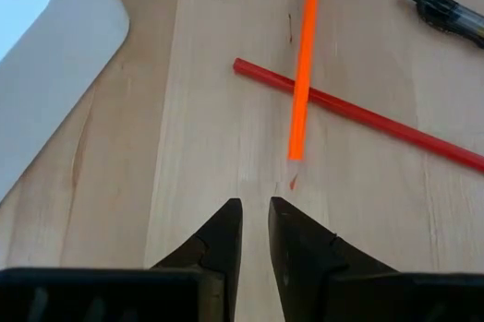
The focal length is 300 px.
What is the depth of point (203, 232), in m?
0.075
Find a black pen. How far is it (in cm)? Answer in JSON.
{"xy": [446, 16], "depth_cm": 16.3}
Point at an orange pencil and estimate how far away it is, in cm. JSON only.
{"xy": [307, 37], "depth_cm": 16.8}
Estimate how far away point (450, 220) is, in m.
0.141
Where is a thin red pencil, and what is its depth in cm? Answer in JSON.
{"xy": [465, 157], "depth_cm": 14.6}
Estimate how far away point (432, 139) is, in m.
0.150
